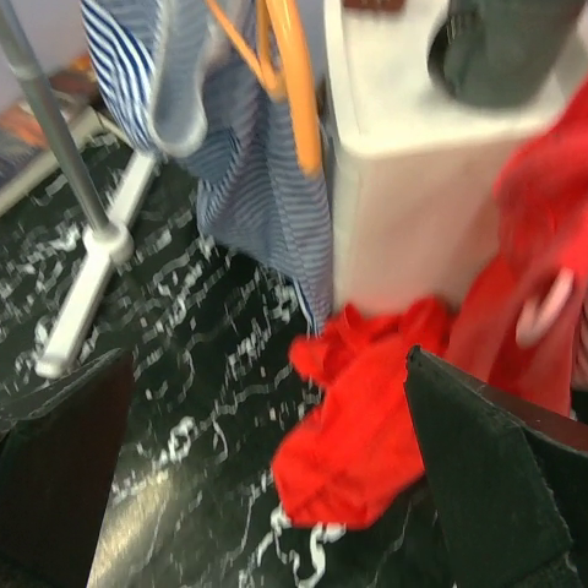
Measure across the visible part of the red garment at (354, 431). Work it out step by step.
True span ≈ 20.0 cm
Edge pixels: (340, 522), (373, 319)
Span in the image = √((373 - 340)² + (522 - 319)²) = 206 px
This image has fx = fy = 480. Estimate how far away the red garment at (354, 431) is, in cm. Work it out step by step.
Distance from the camera = focal length · true span / span in the image = 480 · 20.0 / 206 = 46.6 cm
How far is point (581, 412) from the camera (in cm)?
48.1
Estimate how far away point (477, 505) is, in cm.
9.7
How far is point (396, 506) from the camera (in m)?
0.451
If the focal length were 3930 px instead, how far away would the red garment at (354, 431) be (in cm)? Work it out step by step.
Distance from the camera = focal length · true span / span in the image = 3930 · 20.0 / 206 = 381.6 cm
